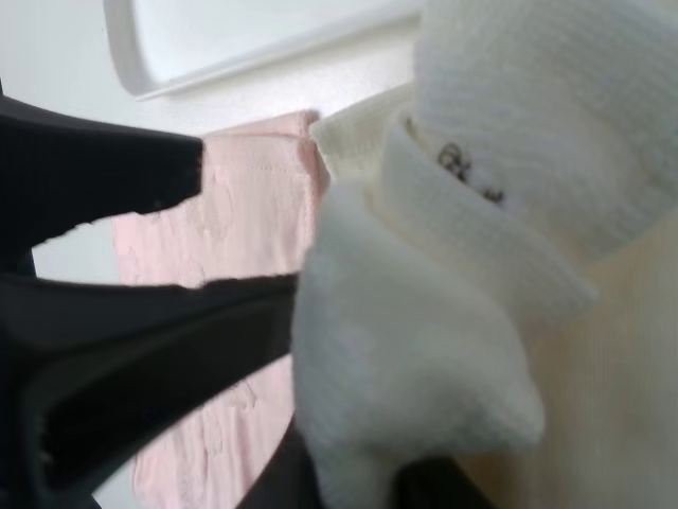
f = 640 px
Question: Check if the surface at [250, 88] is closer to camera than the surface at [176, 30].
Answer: yes

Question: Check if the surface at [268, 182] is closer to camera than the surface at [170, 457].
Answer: yes

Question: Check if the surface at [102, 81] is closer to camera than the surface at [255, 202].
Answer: no

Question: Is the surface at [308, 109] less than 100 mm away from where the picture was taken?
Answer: no

